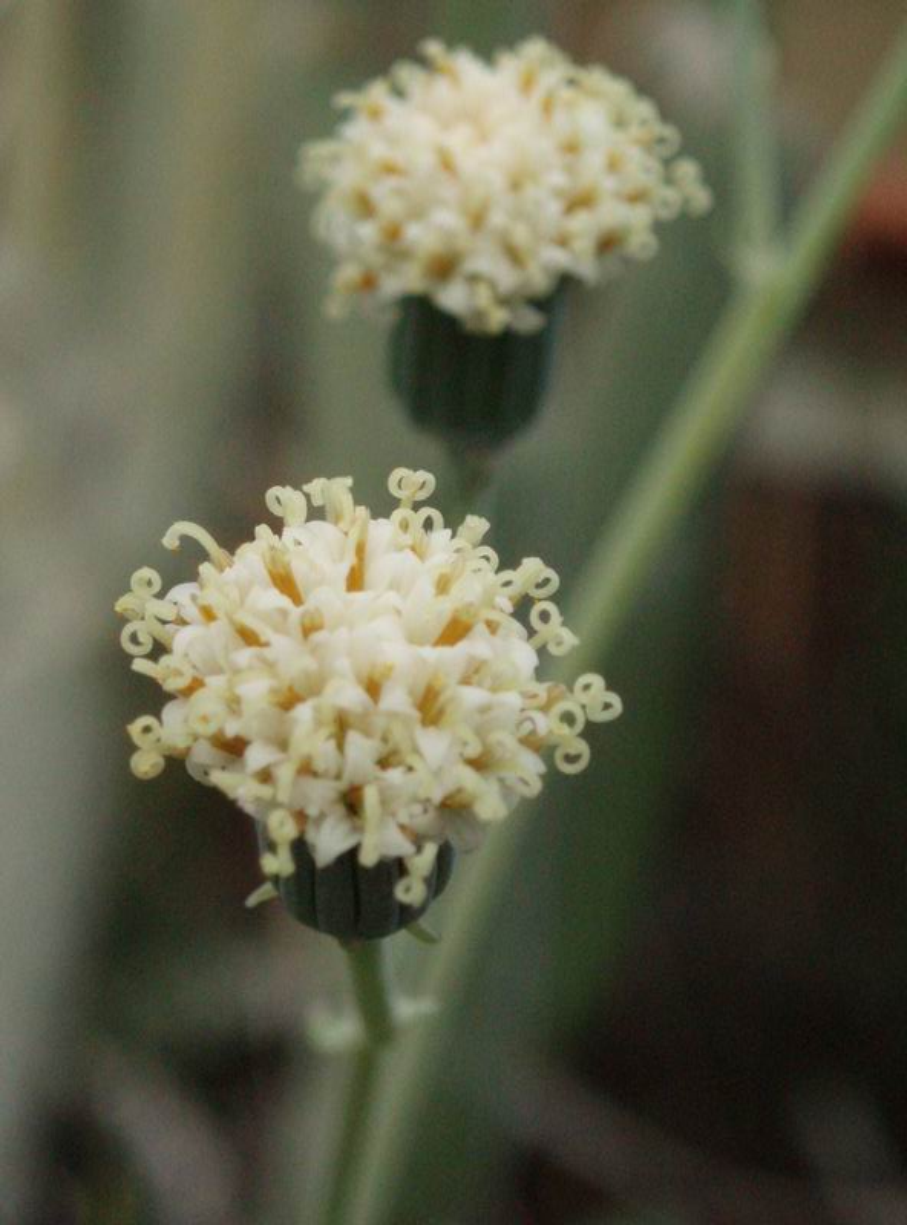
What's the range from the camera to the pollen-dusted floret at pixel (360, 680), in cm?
7.7 centimetres.
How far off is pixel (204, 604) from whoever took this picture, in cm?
8.0 centimetres.
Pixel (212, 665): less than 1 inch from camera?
No.
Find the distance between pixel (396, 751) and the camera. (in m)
0.077 metres.
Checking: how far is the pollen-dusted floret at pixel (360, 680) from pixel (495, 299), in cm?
2.7 centimetres.
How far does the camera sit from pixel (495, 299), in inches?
3.9 inches.
